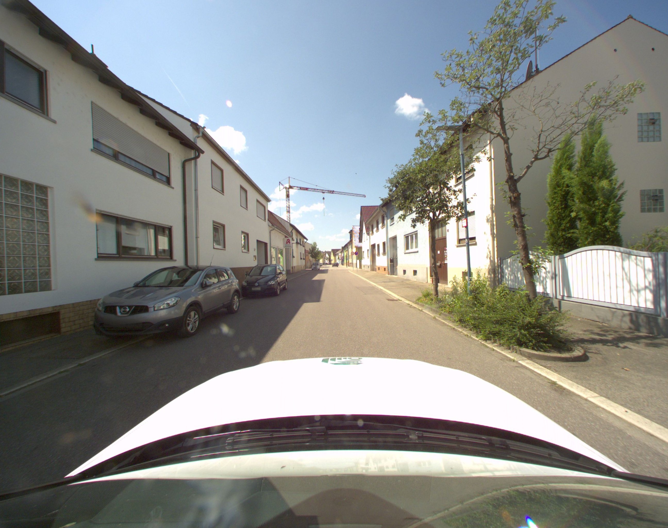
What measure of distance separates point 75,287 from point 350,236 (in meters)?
68.2

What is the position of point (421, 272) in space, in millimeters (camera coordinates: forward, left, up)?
(15826, -5249, -632)

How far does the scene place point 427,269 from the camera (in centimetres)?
1493

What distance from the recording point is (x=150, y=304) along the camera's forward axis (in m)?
4.95

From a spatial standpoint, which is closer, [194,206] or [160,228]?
[160,228]

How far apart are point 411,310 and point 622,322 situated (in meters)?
4.40

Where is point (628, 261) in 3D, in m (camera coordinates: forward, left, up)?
(4.81, -5.58, 0.03)

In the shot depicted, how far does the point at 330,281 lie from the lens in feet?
63.2

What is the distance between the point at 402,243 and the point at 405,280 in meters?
3.41

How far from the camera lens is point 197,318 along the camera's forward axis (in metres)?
5.96

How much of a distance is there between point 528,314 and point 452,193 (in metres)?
3.80

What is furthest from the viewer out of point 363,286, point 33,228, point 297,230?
point 297,230

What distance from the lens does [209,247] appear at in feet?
39.2

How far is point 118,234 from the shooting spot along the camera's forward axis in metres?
7.23

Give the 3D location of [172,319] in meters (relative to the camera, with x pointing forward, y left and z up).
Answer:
(5.12, 3.41, -1.15)

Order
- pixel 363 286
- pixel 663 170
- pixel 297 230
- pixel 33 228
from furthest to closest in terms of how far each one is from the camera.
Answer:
pixel 297 230, pixel 363 286, pixel 663 170, pixel 33 228

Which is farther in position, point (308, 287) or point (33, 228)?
point (308, 287)

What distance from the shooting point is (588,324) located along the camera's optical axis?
511cm

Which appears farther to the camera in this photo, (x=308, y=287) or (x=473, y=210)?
(x=308, y=287)

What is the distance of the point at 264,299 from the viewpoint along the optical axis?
11.1 meters

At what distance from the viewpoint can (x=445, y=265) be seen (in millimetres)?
13204

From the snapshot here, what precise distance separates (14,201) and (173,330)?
4.03 m

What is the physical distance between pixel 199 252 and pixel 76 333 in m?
5.46
